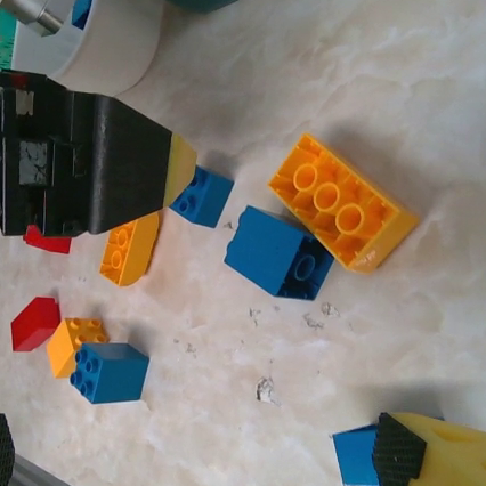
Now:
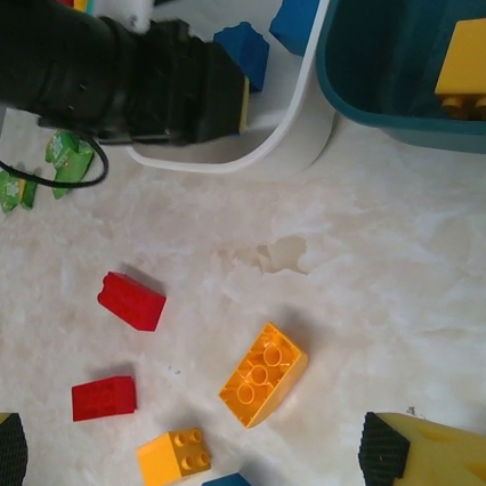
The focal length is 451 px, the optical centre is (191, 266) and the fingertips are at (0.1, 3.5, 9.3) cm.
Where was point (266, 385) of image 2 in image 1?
[126, 243]
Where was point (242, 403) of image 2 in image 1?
[115, 268]
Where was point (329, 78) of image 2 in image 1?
out of view
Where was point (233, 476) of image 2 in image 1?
[120, 344]
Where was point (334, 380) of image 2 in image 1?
[181, 228]
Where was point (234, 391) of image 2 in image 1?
[109, 262]
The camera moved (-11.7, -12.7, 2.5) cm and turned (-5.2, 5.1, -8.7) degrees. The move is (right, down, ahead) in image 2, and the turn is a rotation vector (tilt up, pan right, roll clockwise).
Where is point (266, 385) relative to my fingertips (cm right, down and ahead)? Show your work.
Match in image 1: (126, 243)
Lens distortion: small
Corrected for the turn = (126, 243) rotated by (5.2, -5.1, 8.7) degrees = (91, 188)
Parallax in y = 188 - 385 = -197 px
Pixels from centre = 188 - 266 = -78 px
Depth = (focal length * move down - pixels from centre * move ahead) / parallax = (451 * (-12.7) - (-78) * 2.5) / (-197) = (-5727.7 - (-195)) / (-197) = -5532.7 / (-197) = 28.1 cm
Right of the camera = (x - centre x) * depth / focal length = (266 - 191) * 28.1 / 451 = 4.7 cm
Down from the camera = (y - centre y) * depth / focal length = (385 - 266) * 28.1 / 451 = 7.4 cm
Offset = (right, down, depth) - fingertips = (4.7, 7.4, 28.1) - (0.1, 3.5, 9.3) = (4.6, 3.9, 18.8) cm
Would the fingertips close on that exact spot? no
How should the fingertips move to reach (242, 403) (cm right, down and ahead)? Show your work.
Match in image 1: (115, 268)
Lens distortion: small
Corrected for the turn = (115, 268) rotated by (5.2, -5.1, 8.7) degrees = (76, 212)
Parallax in y = 212 - 403 = -191 px
Pixels from centre = 212 - 266 = -54 px
Depth = (focal length * move down - pixels from centre * move ahead) / parallax = (451 * (-12.7) - (-54) * 2.5) / (-191) = (-5727.7 - (-135)) / (-191) = -5592.7 / (-191) = 29.3 cm
Right of the camera = (x - centre x) * depth / focal length = (242 - 191) * 29.3 / 451 = 3.3 cm
Down from the camera = (y - centre y) * depth / focal length = (403 - 266) * 29.3 / 451 = 8.9 cm
Offset = (right, down, depth) - fingertips = (3.3, 8.9, 29.3) - (0.1, 3.5, 9.3) = (3.2, 5.4, 20.0) cm
Would the fingertips close on that exact spot? no
